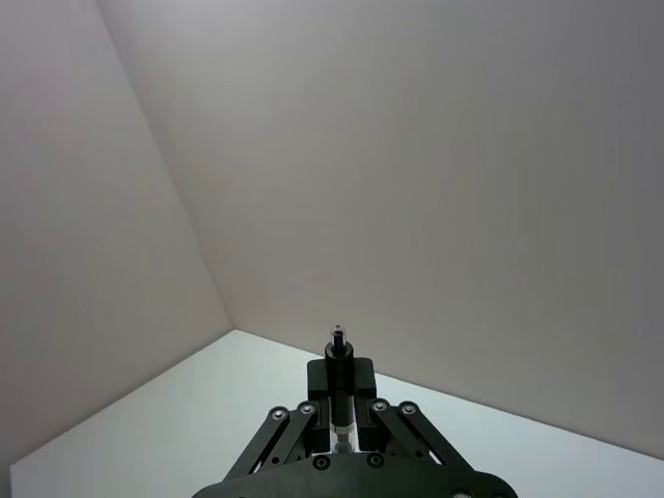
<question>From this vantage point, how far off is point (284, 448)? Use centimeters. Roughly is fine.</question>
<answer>The depth is 13 centimeters.</answer>
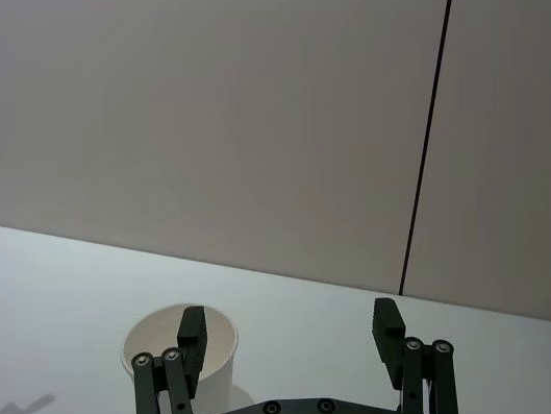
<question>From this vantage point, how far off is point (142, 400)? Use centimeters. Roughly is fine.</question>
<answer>The depth is 12 centimeters.</answer>
